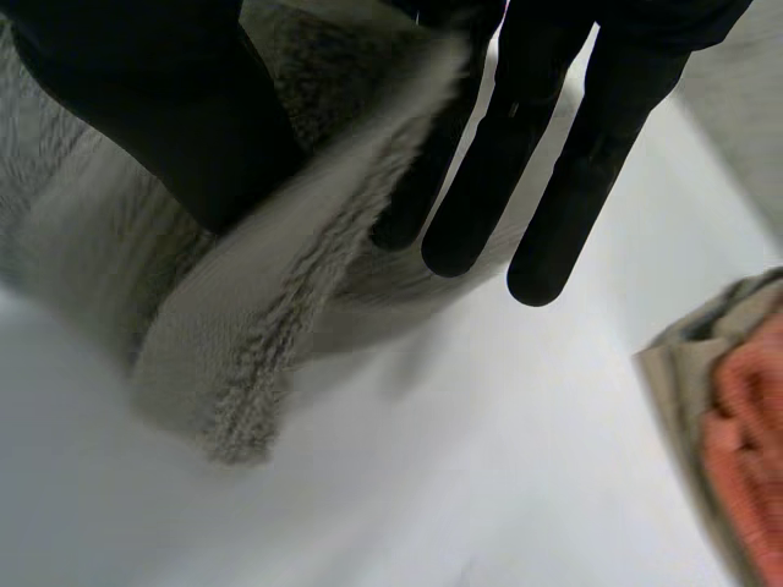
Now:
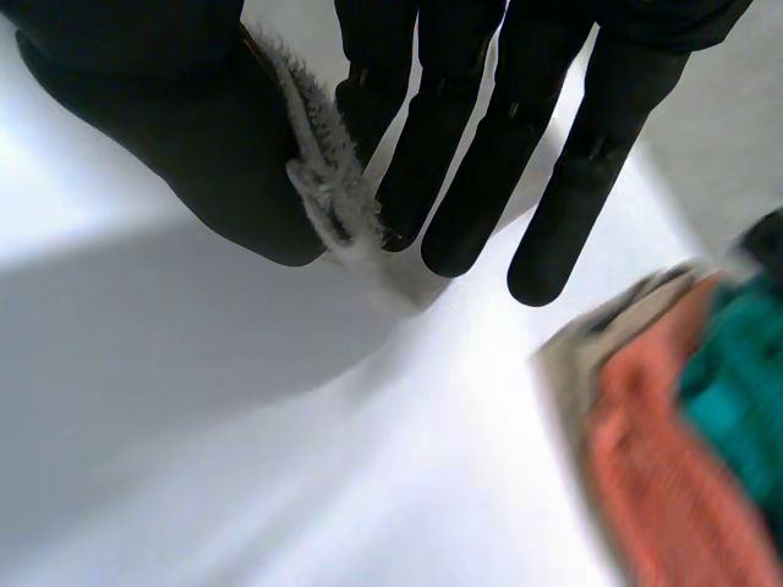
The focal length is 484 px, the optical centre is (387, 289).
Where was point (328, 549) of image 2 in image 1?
[472, 546]
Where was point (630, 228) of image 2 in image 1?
[712, 232]
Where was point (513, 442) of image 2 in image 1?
[626, 446]
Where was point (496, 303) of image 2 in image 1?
[595, 310]
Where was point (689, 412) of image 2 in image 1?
out of view
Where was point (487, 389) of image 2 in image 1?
[597, 393]
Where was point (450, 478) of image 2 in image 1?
[573, 481]
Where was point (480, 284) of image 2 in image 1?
[579, 291]
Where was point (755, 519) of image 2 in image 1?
out of view
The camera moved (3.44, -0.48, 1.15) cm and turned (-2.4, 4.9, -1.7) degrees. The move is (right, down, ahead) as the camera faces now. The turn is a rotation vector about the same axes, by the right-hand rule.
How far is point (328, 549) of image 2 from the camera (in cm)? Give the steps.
Same point in image 1: (472, 546)
Lens distortion: small
Without the rotation = (472, 546) rotated by (2.4, -4.9, 1.7) degrees = (421, 520)
Disparity in x = 421 - 328 = 93 px
Pixels from centre = 421 - 387 = 34 px
Depth = (focal length × move right - pixels from centre × move ahead) / disparity = (484 × 3.44 - 34 × 1.15) / 93 = (1664.96 - 39.1) / 93 = 1625.86 / 93 = 17.5 cm
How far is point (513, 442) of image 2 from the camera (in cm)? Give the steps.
Same point in image 1: (626, 446)
Lens distortion: small
Without the rotation = (626, 446) rotated by (2.4, -4.9, 1.7) degrees = (570, 425)
Disparity in x = 570 - 513 = 57 px
Pixels from centre = 570 - 387 = 183 px
Depth = (focal length × move right - pixels from centre × move ahead) / disparity = (484 × 3.44 - 183 × 1.15) / 57 = (1664.96 - 210.45) / 57 = 1454.51 / 57 = 25.5 cm
